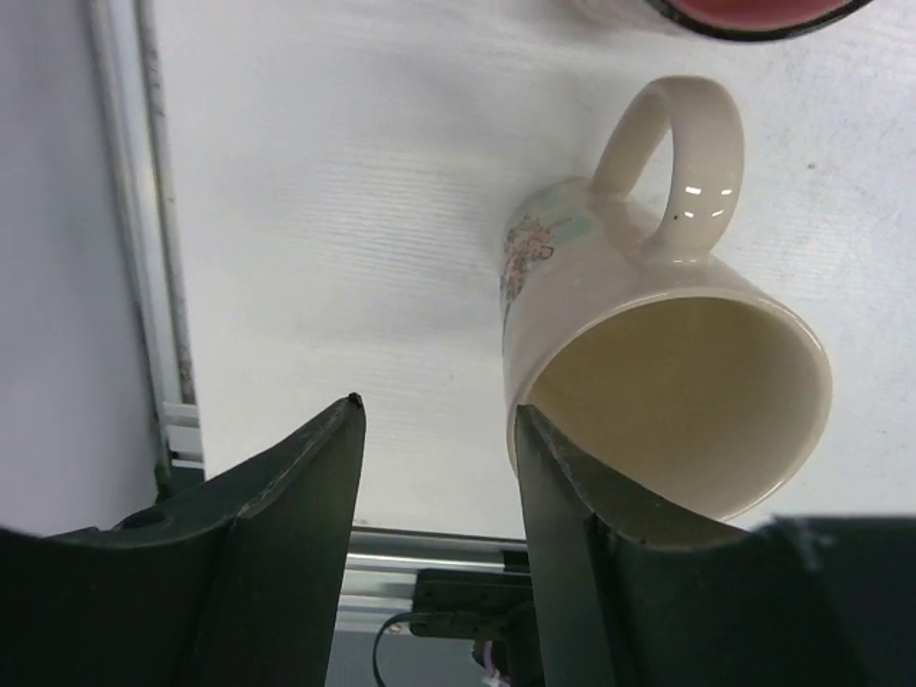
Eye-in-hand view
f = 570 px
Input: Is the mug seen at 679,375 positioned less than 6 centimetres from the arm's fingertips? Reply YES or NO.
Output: NO
